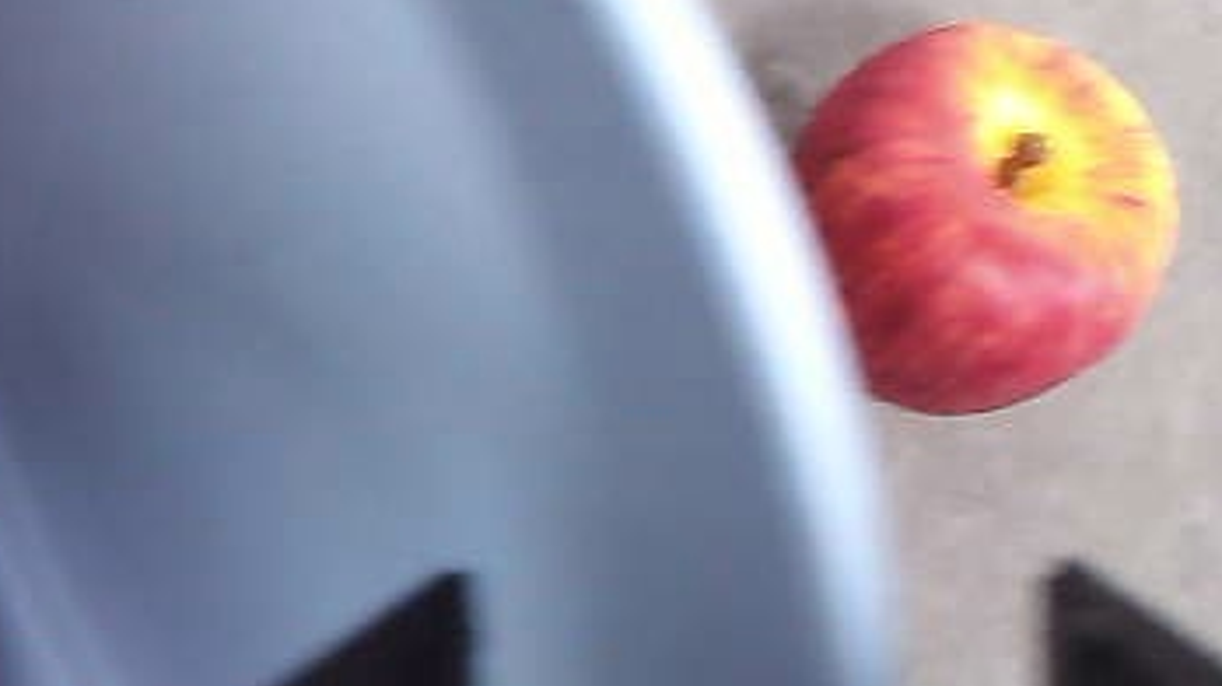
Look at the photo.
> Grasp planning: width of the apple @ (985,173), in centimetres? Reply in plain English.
Width-wise, the apple @ (985,173) comes in at 6.8 centimeters.
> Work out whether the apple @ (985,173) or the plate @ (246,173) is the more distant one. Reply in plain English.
Between the apple @ (985,173) and the plate @ (246,173), the greater distance from the camera belongs to the apple.
